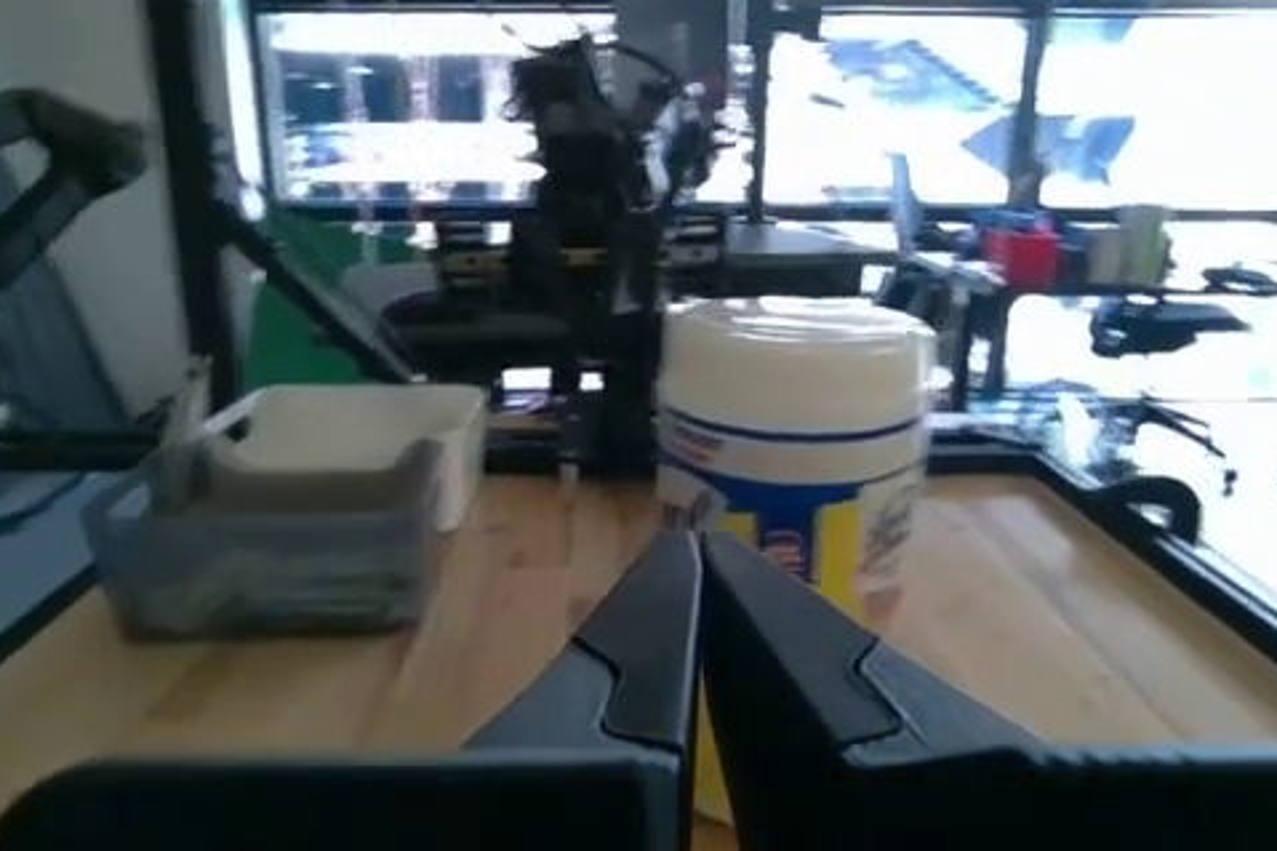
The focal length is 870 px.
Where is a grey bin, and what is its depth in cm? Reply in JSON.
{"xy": [291, 556], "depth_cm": 49.1}
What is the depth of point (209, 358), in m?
0.735
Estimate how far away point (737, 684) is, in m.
0.085
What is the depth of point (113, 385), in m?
3.526
